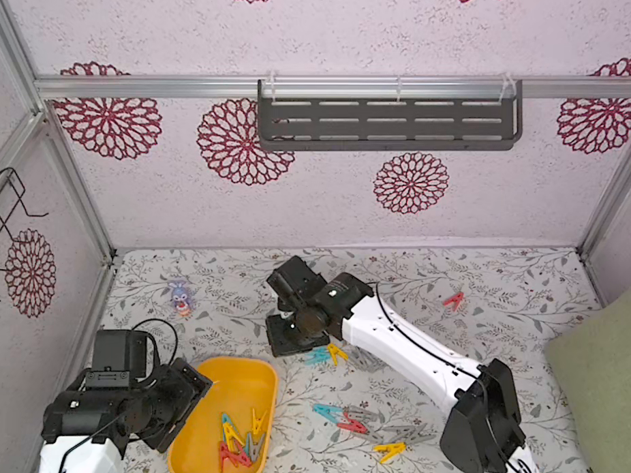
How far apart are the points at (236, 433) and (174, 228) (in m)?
0.557
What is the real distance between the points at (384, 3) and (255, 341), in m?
0.674
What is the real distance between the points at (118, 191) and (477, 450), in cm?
95.3
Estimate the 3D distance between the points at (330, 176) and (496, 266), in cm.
44.9
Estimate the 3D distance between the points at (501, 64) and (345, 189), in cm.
40.0
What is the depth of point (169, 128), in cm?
103.4
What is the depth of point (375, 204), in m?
1.203
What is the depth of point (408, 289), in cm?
117.3
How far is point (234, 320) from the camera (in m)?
1.107
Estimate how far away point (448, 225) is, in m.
1.247
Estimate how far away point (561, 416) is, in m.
0.966
